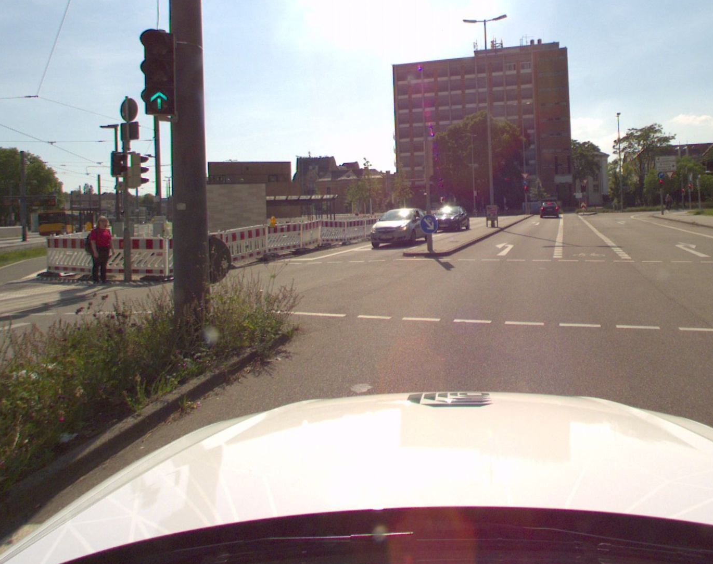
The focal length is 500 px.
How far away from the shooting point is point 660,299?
7.31 meters

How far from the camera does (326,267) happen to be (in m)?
13.8

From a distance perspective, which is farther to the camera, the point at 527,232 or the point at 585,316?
the point at 527,232

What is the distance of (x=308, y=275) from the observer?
12.3 m

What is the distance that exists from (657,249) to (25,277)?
715 inches

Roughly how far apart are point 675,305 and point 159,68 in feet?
23.6

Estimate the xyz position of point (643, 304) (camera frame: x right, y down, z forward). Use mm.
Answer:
(4273, 371, 7060)

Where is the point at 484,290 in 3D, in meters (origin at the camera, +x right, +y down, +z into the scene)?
(2.32, 0.17, 8.90)

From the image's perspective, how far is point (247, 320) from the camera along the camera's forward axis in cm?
580

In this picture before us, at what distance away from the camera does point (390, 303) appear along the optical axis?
811cm

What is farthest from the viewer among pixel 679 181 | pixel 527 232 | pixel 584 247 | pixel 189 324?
pixel 679 181

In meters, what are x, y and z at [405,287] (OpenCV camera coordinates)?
(0.98, 0.11, 9.69)

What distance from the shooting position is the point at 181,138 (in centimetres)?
543

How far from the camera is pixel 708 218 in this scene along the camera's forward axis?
98.1 ft

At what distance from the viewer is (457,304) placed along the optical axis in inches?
304

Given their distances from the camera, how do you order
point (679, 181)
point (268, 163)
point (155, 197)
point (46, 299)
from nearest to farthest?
point (46, 299)
point (155, 197)
point (268, 163)
point (679, 181)

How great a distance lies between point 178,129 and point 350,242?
59.7 ft

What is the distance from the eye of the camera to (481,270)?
37.5 ft

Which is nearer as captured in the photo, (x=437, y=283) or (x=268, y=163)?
(x=437, y=283)

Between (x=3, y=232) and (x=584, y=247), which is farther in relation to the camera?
(x=3, y=232)

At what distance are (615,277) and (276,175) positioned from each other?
54637mm

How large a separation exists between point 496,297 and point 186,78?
5450 millimetres

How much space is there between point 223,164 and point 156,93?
5673cm
